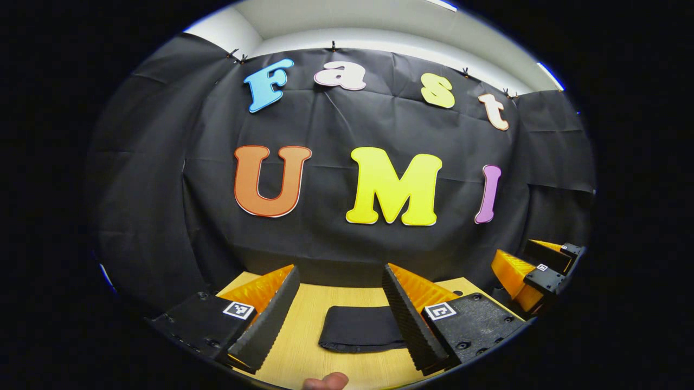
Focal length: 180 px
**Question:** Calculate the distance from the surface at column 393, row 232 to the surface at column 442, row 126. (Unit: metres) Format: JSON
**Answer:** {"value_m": 0.518}

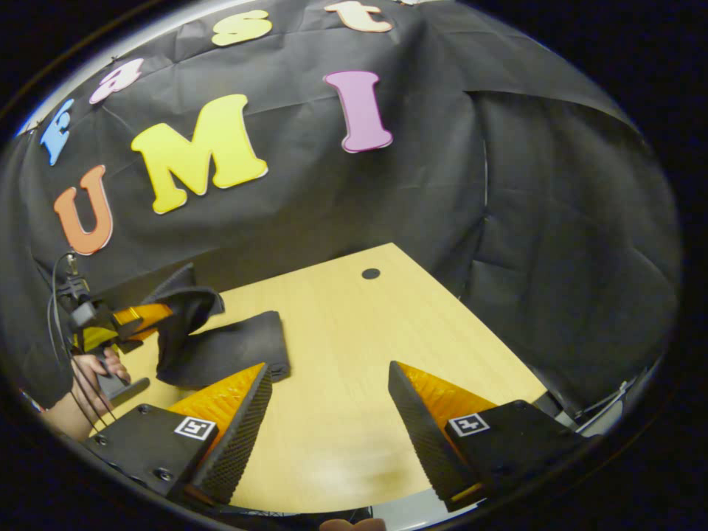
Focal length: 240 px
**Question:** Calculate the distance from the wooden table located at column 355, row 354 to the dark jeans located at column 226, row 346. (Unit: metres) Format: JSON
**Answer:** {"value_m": 0.284}

